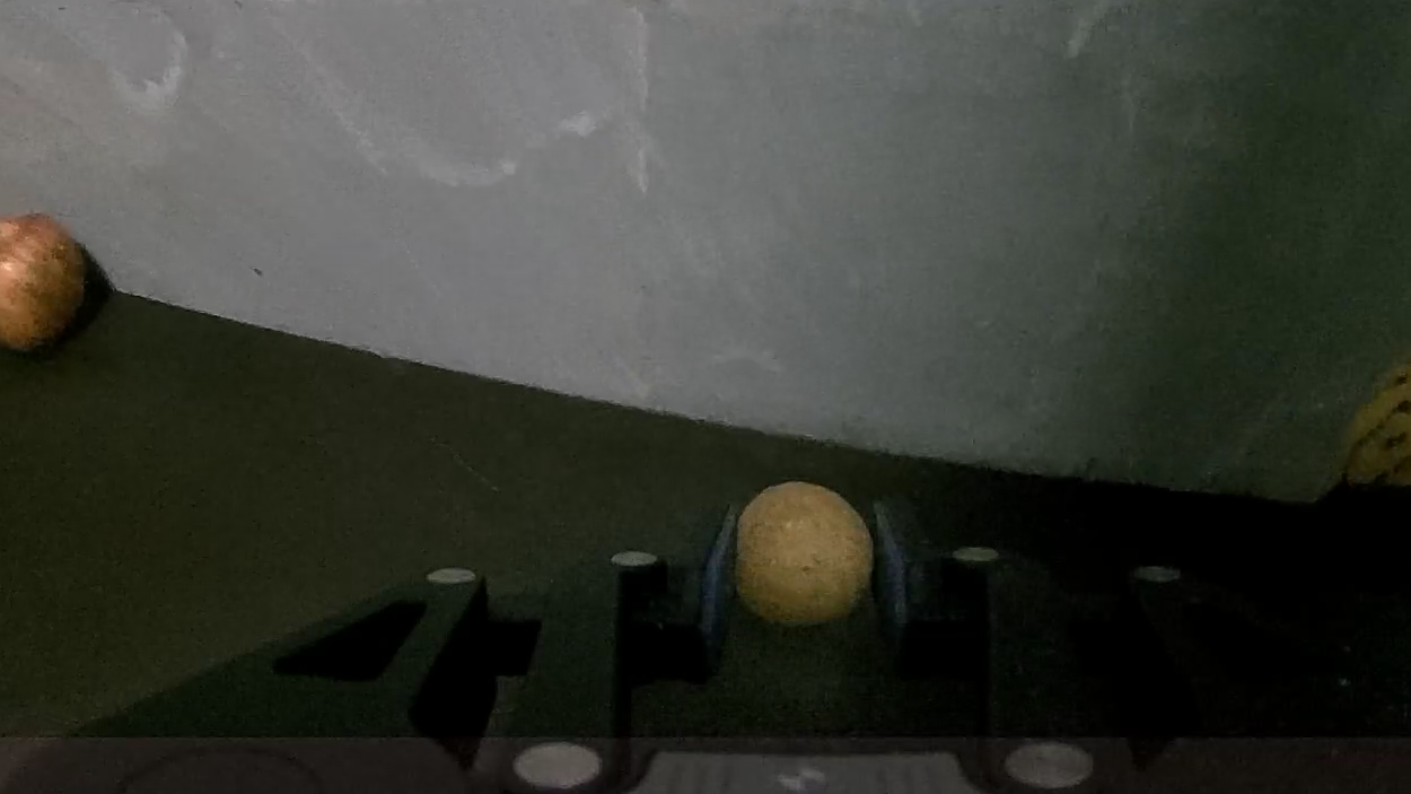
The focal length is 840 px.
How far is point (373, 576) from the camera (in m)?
0.216
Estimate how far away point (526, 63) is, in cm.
21.8
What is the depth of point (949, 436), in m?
0.277
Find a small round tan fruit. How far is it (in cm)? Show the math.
Pixel: (804, 542)
Edge pixels: (804, 483), (804, 625)
Size in the image = 625 − 483 = 142 px
True size ≈ 2.5 cm
Distance from the camera = focal length × true size ÷ size in the image = 840 × 2.5 ÷ 142 = 14.8 cm
